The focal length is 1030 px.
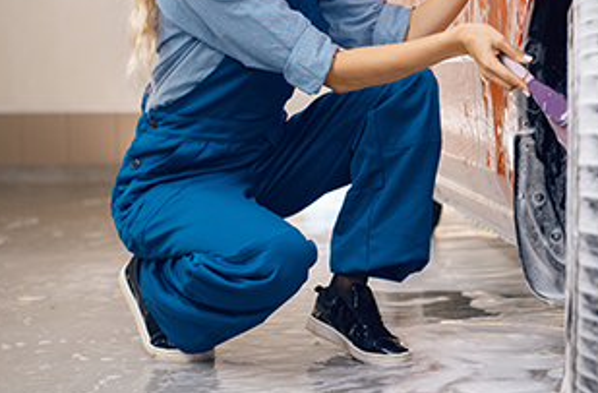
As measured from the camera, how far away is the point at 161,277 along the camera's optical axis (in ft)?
6.46

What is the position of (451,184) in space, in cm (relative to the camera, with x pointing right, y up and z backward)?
(37, 3, -250)

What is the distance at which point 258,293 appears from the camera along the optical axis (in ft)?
5.97

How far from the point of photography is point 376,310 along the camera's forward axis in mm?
2002

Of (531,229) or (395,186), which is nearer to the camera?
(531,229)

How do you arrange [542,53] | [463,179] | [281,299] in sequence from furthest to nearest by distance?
[463,179] → [281,299] → [542,53]

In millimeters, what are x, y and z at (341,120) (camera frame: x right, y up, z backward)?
(86, 152, -2085)

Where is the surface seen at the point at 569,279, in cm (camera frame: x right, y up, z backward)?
(32, -10, -122)

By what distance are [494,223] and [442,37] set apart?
58cm

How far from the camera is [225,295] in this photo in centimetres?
182

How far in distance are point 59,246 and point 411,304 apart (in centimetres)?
151

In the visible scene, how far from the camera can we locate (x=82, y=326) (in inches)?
91.4

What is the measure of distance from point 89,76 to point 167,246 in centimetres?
460

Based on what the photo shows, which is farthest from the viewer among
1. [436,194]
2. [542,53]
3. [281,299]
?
[436,194]

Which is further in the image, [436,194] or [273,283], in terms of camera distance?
[436,194]

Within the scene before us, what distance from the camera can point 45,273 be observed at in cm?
301

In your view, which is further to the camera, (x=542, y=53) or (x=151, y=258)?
(x=151, y=258)

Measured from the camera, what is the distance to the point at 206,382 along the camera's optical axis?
185 centimetres

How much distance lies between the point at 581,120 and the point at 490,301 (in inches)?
53.6

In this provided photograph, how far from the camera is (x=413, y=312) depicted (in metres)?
2.37

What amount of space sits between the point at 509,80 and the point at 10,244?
2509mm

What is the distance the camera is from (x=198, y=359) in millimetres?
2013

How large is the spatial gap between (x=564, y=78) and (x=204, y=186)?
0.71 meters
